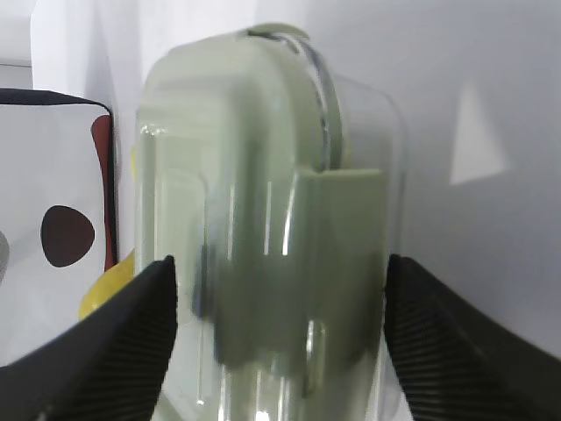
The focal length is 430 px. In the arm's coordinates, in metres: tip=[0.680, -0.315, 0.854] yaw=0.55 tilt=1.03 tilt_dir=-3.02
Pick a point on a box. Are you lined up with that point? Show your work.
Box: pixel (267, 238)
Where the gripper would land if lowered straight down: (278, 284)
Error right in the picture ≈ 0.020 m, ignoring height (the point only appears left of the landing spot because of the viewpoint)
Error up in the picture ≈ 0.018 m
Picture right, in the arm's axes = (cos(yaw), sin(yaw)) = (cos(0.55), sin(0.55)) = (0.853, 0.523)
Picture up, in the arm's axes = (-sin(yaw), cos(yaw)) = (-0.523, 0.853)
Move = error right × picture right + error up × picture up = 0.020 × (0.853, 0.523) + 0.018 × (-0.523, 0.853) = (0.008, 0.026) m
Goal = tip + move = (0.680, -0.315) + (0.008, 0.026) = (0.688, -0.289) m
Length of the move = √(0.008² + 0.026²) = 0.027 m
Lined up (within 0.02 m)? 0.027 ≥ 0.02, so no
